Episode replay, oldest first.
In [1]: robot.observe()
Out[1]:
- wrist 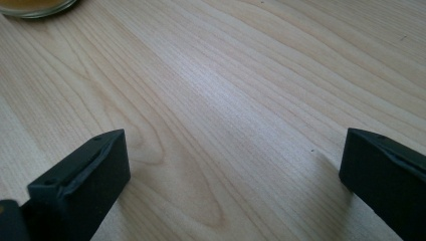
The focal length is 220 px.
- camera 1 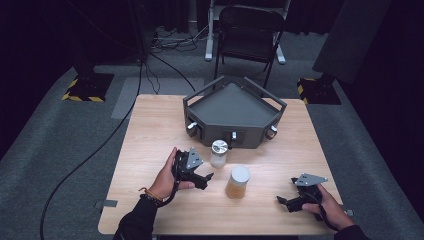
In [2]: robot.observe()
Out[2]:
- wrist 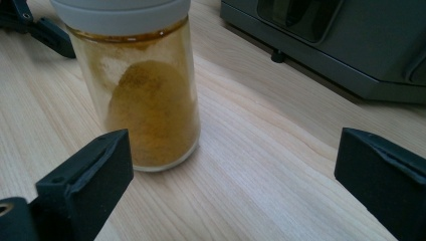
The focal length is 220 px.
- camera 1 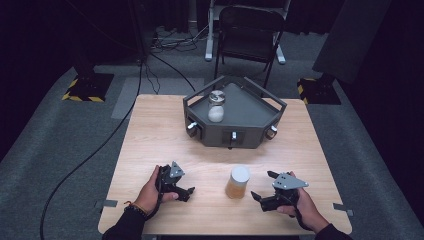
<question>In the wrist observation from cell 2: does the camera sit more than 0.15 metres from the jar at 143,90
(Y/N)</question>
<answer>N</answer>
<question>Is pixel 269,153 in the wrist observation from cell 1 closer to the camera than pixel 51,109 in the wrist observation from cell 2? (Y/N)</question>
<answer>Y</answer>
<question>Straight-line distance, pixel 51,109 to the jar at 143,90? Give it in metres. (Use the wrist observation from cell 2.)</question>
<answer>~0.105 metres</answer>
